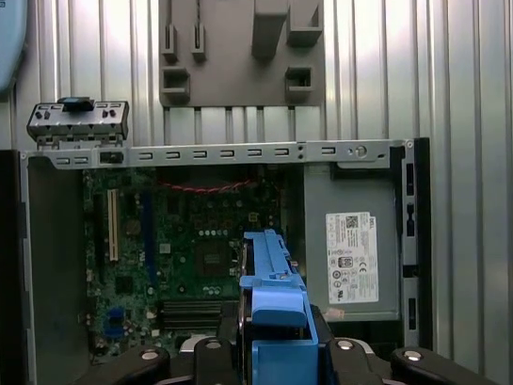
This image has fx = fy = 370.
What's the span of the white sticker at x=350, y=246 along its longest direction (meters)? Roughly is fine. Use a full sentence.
Measured end to end, the white sticker at x=350, y=246 is approximately 0.08 meters.
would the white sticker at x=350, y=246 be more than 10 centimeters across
No.
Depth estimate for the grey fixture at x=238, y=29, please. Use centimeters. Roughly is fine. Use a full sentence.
The camera sees the grey fixture at x=238, y=29 at a depth of 46 centimeters.
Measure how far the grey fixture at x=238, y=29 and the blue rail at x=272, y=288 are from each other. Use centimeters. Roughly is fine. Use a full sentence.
The distance of the grey fixture at x=238, y=29 from the blue rail at x=272, y=288 is about 40 centimeters.
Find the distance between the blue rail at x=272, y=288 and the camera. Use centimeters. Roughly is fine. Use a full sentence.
The blue rail at x=272, y=288 has a depth from the camera of 13 centimeters.
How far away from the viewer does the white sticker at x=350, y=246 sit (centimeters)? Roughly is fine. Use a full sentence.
The white sticker at x=350, y=246 appears at a camera distance of 32 centimeters.
